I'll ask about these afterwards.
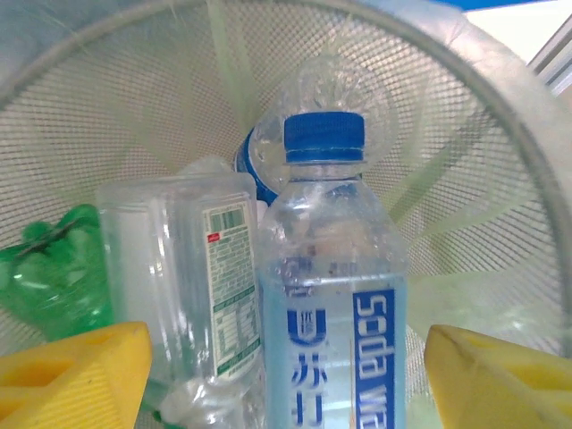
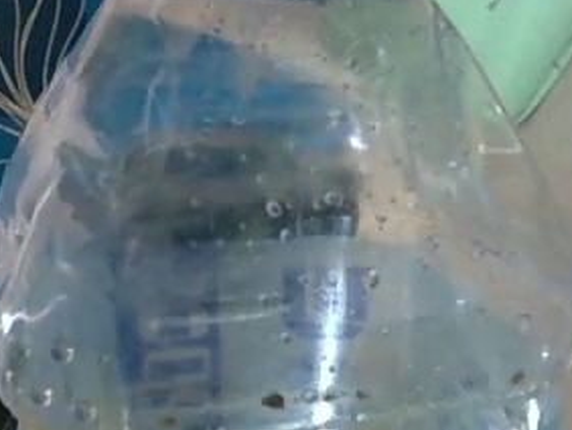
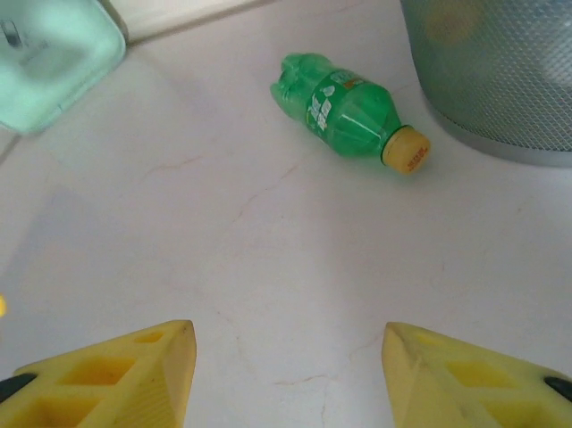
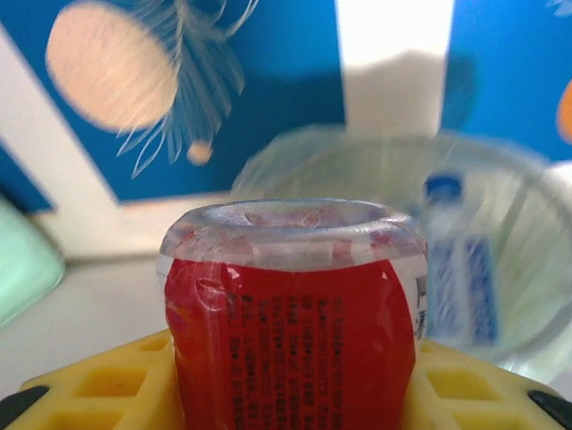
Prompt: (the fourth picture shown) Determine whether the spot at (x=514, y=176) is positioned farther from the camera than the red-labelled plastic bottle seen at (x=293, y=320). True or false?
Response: True.

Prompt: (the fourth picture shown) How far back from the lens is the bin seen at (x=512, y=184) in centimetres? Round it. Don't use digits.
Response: Thirty-five centimetres.

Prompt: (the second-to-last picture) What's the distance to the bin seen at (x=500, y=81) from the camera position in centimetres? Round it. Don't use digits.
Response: Twenty centimetres.

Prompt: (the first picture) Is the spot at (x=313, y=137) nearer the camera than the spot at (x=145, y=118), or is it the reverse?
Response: The spot at (x=313, y=137).

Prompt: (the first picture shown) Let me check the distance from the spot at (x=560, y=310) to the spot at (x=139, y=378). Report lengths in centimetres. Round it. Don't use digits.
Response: Fourteen centimetres.

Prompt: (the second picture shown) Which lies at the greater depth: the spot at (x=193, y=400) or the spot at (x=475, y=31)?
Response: The spot at (x=475, y=31).

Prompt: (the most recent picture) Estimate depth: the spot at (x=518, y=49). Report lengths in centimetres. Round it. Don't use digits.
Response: Forty-three centimetres.

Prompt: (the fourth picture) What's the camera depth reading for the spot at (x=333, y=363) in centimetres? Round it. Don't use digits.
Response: Six centimetres.

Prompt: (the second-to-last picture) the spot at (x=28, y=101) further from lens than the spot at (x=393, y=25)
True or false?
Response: True.

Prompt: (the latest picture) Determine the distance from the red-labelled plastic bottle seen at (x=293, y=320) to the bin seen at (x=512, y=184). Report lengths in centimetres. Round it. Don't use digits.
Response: Thirty-six centimetres.

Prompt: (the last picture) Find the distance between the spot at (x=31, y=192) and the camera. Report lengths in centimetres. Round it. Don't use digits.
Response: Sixty-six centimetres.

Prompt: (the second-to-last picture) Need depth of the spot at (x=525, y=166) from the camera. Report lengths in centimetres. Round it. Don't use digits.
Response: Twenty-four centimetres.

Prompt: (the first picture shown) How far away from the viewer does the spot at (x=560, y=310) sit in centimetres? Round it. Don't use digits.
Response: Thirteen centimetres.

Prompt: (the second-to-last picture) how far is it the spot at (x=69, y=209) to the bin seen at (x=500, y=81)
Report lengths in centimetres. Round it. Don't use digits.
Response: Forty-eight centimetres.

